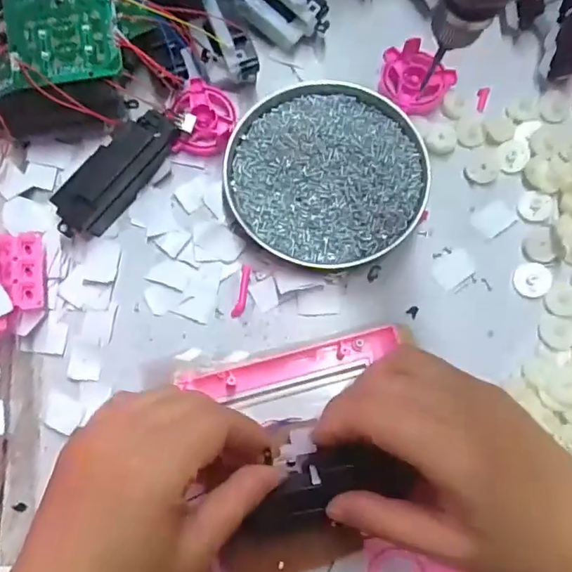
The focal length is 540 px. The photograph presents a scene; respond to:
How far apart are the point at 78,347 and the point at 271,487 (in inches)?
6.86

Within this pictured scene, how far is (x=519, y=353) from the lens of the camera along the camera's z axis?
0.353 m

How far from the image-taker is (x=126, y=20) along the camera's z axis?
36.2cm

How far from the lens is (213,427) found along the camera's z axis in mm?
230

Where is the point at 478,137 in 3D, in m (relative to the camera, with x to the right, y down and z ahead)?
(0.141, -0.109, 0.394)

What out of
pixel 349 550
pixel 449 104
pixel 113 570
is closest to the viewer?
pixel 113 570

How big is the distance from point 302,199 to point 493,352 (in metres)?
0.163

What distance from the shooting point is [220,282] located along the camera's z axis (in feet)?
1.200

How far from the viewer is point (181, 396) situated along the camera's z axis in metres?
0.248

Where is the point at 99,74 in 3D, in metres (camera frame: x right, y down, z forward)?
(-0.125, -0.141, 0.359)

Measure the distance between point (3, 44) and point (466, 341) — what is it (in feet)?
1.216

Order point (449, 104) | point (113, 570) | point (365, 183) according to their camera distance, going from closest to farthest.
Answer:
point (113, 570)
point (365, 183)
point (449, 104)

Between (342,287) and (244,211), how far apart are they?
84 millimetres

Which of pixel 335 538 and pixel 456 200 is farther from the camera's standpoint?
pixel 456 200

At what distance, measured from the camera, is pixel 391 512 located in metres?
0.247

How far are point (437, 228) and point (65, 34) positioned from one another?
28.4 cm

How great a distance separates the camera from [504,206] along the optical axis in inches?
14.97

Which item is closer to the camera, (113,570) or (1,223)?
(113,570)

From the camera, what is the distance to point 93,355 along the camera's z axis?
354 mm

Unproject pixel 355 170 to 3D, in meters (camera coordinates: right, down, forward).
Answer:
(0.046, -0.078, 0.361)

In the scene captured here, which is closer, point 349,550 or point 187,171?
point 349,550

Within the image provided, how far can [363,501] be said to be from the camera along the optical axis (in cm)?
25.2

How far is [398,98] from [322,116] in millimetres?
66
